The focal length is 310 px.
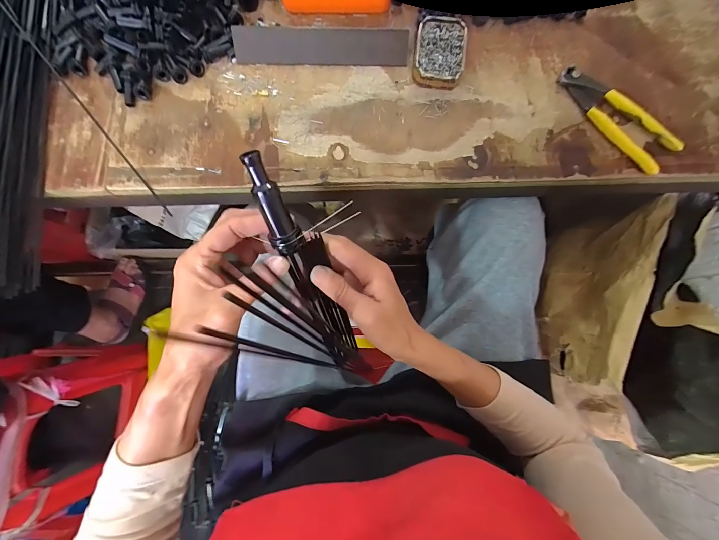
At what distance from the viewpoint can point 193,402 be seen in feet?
0.87

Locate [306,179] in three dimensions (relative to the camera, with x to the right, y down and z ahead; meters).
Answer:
(-0.064, -0.109, 0.372)

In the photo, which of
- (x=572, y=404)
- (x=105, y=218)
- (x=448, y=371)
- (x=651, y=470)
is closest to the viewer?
(x=448, y=371)

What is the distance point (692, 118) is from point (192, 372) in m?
0.61

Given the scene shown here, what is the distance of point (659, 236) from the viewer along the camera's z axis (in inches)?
16.14

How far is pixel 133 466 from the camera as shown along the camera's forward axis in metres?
0.26

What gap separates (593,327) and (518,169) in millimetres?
276

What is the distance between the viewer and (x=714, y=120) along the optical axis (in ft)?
1.24

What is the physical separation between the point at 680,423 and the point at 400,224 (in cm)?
80.5

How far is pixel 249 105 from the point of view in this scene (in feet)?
1.27

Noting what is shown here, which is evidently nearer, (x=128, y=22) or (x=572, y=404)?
(x=128, y=22)

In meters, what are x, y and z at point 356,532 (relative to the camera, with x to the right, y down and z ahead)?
(-0.002, 0.173, 0.203)

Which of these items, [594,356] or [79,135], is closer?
[79,135]

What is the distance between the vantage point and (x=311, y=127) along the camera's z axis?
385mm

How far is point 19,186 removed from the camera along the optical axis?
0.35 meters

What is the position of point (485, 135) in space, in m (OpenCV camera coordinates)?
(0.156, -0.168, 0.382)

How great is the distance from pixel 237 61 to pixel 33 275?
34.9 cm

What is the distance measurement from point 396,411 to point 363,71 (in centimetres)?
45.4

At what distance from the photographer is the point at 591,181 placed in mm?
373

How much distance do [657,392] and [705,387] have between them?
0.226 feet

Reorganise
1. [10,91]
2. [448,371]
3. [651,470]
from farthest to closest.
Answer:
[651,470]
[10,91]
[448,371]

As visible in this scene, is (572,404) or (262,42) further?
(572,404)

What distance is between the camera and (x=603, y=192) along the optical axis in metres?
0.55
